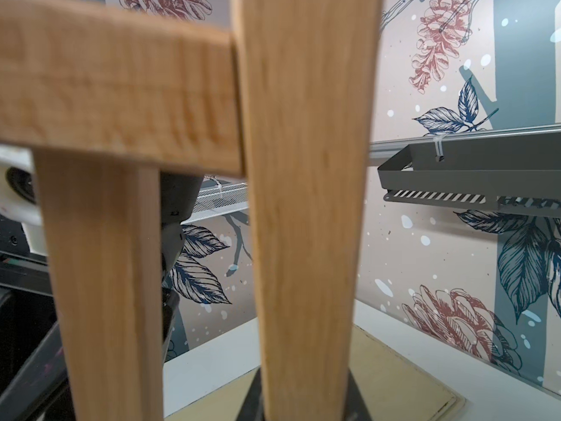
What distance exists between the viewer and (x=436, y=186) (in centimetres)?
43.9

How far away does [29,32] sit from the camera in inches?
1.65

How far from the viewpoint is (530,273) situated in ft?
1.604

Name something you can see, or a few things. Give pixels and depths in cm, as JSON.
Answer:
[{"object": "board", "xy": [407, 399], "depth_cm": 47.8}, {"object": "crossbar", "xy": [72, 74], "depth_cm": 4.3}]

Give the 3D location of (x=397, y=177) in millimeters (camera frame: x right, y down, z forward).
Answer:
(207, -54, 496)

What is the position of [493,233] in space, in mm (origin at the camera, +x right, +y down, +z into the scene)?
(416, 42, 531)

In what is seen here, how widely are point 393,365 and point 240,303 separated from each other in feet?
1.594

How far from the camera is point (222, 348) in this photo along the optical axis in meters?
0.744

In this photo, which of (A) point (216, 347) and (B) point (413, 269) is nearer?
(B) point (413, 269)

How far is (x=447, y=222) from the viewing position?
60.4cm

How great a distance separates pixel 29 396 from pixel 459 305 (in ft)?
2.349

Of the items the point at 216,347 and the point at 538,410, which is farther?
the point at 216,347

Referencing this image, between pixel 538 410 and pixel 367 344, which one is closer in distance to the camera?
pixel 538 410

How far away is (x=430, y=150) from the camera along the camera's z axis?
54.8 centimetres

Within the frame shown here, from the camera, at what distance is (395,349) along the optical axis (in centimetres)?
62.5

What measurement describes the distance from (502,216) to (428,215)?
0.491ft

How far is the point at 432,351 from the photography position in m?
0.597

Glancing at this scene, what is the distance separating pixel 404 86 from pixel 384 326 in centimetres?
53.5
